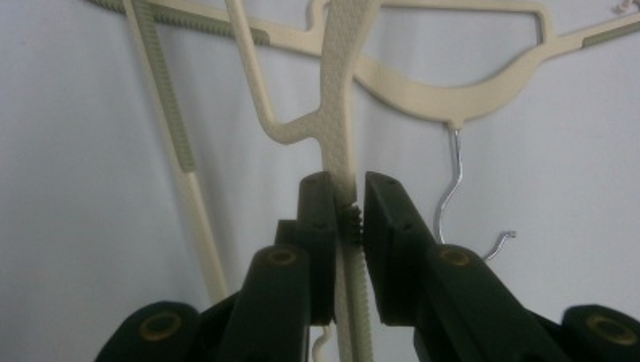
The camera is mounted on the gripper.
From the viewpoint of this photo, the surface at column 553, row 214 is 219 millimetres away.
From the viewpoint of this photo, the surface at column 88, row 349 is 144 millimetres away.
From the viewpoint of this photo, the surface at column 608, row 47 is 235 millimetres away.
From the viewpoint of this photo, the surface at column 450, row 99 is 196 millimetres away.
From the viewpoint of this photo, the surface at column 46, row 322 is 141 millimetres away.
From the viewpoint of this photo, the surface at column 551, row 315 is 217 millimetres away.
